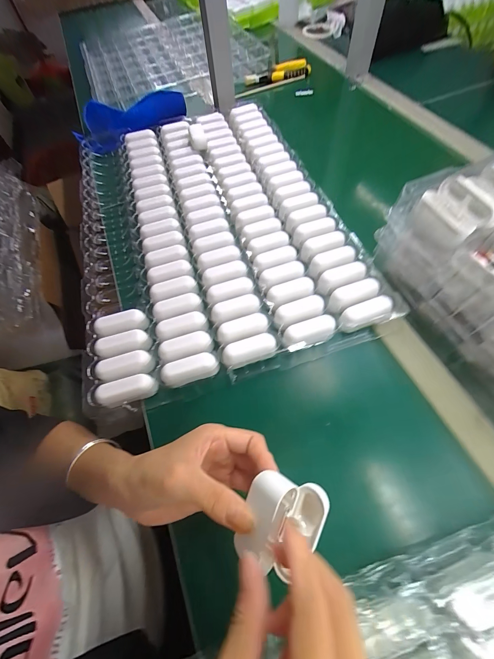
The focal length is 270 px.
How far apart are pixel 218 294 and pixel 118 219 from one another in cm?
26.5

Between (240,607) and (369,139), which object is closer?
(240,607)

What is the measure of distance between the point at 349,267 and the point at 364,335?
9.2cm

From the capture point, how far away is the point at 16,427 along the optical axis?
0.304 meters

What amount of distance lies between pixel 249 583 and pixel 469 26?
49.56 inches

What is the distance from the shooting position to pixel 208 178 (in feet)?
1.554

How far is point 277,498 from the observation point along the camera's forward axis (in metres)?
0.176

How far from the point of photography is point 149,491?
201mm

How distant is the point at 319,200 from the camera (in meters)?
0.421

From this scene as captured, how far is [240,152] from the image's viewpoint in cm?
50.4

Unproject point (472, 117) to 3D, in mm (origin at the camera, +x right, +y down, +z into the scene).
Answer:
(541, -509, 655)

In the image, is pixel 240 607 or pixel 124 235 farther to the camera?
pixel 124 235

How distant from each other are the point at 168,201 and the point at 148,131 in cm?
21.3

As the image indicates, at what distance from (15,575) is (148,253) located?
1.159ft

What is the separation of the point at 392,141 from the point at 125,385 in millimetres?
923

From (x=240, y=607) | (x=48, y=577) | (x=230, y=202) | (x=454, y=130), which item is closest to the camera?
(x=240, y=607)

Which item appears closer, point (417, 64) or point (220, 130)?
point (220, 130)

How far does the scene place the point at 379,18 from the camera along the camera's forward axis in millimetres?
549

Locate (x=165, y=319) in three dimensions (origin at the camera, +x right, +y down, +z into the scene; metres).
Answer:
(-0.104, -0.013, 0.348)

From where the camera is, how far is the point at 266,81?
2.198ft

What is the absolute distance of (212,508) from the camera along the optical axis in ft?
0.607

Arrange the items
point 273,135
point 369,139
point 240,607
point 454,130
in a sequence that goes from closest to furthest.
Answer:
point 240,607 → point 273,135 → point 454,130 → point 369,139

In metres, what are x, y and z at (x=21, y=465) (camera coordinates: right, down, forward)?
(-0.238, 0.144, 0.289)
